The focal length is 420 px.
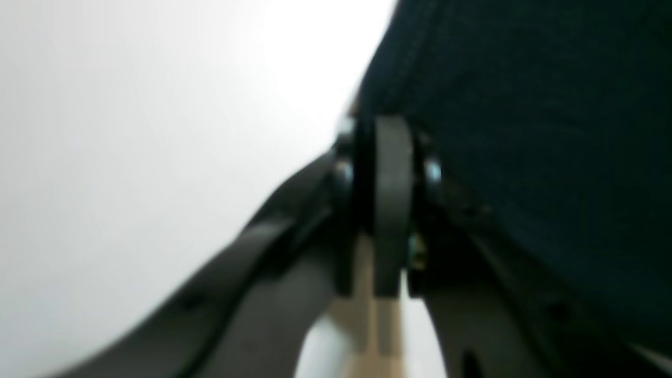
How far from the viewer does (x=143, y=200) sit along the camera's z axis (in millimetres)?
124

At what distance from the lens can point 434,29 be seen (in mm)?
136

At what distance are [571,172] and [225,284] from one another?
12.4 centimetres

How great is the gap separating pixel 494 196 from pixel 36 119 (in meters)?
0.138

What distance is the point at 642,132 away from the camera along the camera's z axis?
14.2 centimetres

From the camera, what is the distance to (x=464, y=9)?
0.453ft

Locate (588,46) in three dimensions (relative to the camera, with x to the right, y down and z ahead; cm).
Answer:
(9.1, -5.1, 14.2)

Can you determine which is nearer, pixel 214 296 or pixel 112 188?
pixel 214 296

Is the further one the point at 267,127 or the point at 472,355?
the point at 267,127

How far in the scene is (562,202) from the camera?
0.458ft

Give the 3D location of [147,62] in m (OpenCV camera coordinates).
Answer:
(-0.055, -0.037, 0.127)

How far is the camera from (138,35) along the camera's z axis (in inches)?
5.03

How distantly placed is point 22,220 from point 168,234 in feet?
0.123

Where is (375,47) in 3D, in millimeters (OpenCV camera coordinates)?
(13, -46, 134)

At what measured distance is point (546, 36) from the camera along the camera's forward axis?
14.2 centimetres

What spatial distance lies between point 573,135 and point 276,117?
102mm

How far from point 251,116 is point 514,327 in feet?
0.312

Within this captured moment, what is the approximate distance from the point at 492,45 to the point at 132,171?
0.395ft

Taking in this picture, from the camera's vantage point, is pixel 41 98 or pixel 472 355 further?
pixel 41 98

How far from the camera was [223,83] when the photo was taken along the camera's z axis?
129 millimetres

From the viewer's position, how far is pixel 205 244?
0.124 metres
